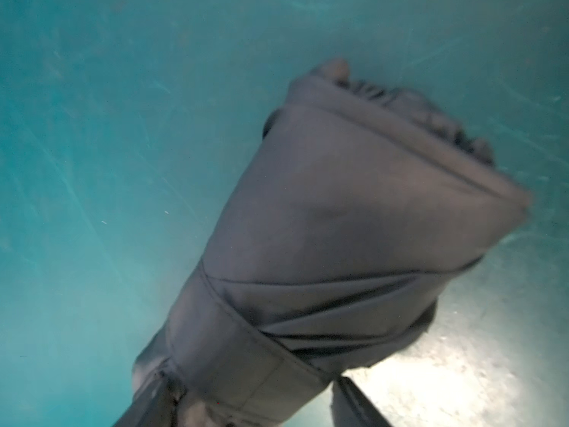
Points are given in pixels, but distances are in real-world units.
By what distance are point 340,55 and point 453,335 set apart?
10.5 centimetres

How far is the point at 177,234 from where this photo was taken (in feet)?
0.413

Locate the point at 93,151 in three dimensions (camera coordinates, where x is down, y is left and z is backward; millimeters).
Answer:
(-32, 108, -133)

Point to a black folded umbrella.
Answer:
(344, 227)

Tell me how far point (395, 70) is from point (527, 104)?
1.54 inches

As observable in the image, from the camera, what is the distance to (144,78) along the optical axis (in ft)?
0.395

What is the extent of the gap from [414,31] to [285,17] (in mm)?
45

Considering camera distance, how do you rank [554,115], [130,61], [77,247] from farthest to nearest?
[77,247] > [130,61] > [554,115]

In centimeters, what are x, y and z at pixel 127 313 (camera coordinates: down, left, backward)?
(5.8, 9.7, -14.3)

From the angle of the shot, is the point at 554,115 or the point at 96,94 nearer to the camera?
the point at 554,115

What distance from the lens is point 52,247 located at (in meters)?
0.153

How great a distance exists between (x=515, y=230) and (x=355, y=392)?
2.83 inches

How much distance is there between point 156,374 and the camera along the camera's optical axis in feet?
0.246

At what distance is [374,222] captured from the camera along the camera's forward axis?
7.2 cm

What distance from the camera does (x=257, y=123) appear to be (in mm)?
110

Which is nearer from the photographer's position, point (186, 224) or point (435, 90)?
point (435, 90)

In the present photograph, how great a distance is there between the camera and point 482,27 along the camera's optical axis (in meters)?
0.091

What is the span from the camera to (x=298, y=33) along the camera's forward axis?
10.3 cm
